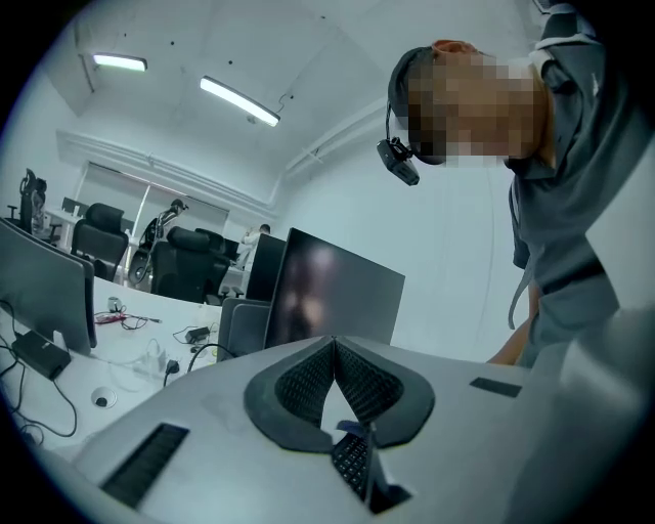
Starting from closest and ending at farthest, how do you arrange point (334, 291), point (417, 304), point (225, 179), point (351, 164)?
1. point (334, 291)
2. point (417, 304)
3. point (351, 164)
4. point (225, 179)

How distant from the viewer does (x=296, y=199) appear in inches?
104.27

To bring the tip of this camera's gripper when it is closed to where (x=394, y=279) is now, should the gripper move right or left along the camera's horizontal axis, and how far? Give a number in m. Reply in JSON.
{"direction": "right", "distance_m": 0.272}

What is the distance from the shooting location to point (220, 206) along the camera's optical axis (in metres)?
2.41

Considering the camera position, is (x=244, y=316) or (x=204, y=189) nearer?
(x=244, y=316)

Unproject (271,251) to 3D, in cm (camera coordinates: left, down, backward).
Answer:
(19.8, -3.6, -51.0)

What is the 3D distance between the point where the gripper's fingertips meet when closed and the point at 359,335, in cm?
44.5

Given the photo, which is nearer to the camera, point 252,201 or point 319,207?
point 319,207

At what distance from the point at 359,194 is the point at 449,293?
1265 mm

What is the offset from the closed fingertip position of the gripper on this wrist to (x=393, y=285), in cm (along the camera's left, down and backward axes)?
(-26.7, 4.7, -52.1)

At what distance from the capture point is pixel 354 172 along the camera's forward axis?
5.651 ft

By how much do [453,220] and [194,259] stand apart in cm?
198.8

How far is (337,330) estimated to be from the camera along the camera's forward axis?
422 mm

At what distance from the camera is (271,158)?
246.0cm

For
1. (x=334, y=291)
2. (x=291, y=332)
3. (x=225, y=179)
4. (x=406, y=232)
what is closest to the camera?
(x=291, y=332)

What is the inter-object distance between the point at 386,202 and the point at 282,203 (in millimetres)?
2205

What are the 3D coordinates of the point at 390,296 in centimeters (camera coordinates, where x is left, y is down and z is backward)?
(-25.7, 14.6, -61.8)

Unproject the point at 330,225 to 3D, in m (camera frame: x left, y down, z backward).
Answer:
(-0.007, -0.428, -1.796)

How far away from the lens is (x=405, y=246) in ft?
3.58

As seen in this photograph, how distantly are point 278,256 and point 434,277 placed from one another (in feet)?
3.09

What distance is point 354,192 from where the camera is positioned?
5.356 ft

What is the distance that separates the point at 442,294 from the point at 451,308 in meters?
0.10

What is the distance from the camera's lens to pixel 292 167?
250.5cm

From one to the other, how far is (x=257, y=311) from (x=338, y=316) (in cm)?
22.4

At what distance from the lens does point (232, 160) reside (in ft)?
6.84

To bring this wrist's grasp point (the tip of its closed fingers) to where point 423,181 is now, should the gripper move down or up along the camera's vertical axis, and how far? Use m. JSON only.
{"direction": "up", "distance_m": 0.718}

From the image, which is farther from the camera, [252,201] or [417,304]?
[252,201]
